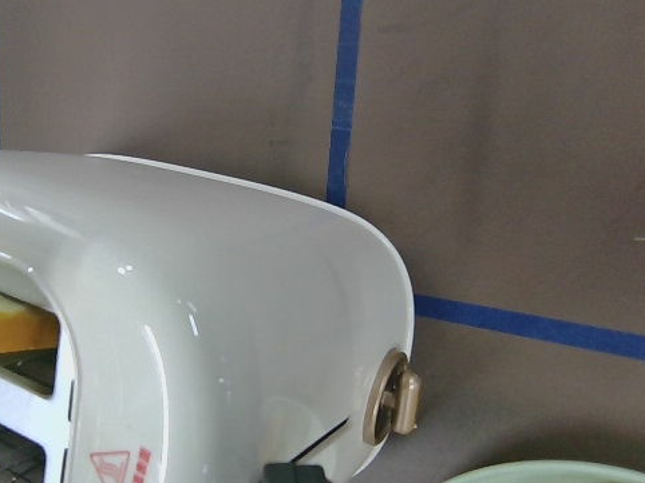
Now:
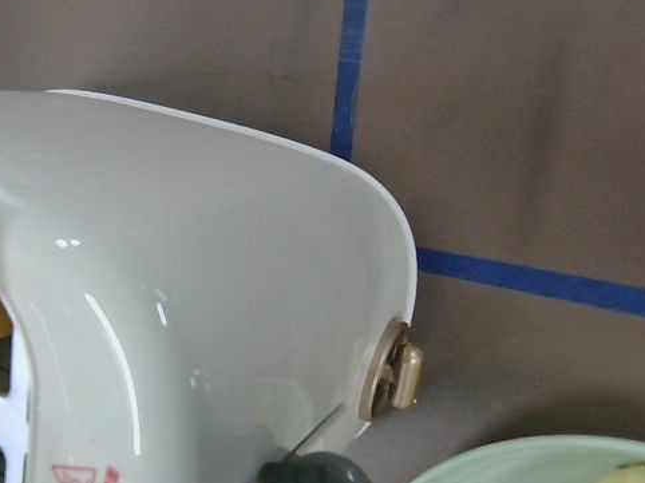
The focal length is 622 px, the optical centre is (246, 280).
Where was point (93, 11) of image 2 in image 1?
[107, 80]
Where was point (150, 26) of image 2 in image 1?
[161, 94]
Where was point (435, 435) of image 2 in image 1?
[427, 462]
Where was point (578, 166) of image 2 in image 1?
[544, 222]
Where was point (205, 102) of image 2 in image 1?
[212, 162]
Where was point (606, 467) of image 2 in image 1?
out of view
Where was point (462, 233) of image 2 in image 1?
[445, 280]
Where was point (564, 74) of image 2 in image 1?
[528, 143]
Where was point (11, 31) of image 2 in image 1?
[30, 95]
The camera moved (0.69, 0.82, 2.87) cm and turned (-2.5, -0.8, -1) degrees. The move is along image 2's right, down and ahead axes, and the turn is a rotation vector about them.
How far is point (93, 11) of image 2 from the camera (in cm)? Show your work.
Match in image 1: (107, 80)
Lens distortion: small
Corrected for the turn = (107, 80) rotated by (2.5, 0.8, 1) degrees = (118, 48)
Disparity in y = 48 - 11 = 37 px
Pixels from centre = 48 - 280 = -232 px
Depth = (focal length × move down - pixels from centre × move ahead) / disparity = (622 × 0.82 - (-232) × 2.87) / 37 = (510.04 - (-665.84)) / 37 = 1175.88 / 37 = 31.8 cm
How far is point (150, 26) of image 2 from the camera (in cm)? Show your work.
Match in image 1: (161, 94)
Lens distortion: small
Corrected for the turn = (161, 94) rotated by (2.5, 0.8, 1) degrees = (172, 63)
Disparity in y = 63 - 26 = 37 px
Pixels from centre = 63 - 280 = -217 px
Depth = (focal length × move down - pixels from centre × move ahead) / disparity = (622 × 0.82 - (-217) × 2.87) / 37 = (510.04 - (-622.79)) / 37 = 1132.83 / 37 = 30.6 cm
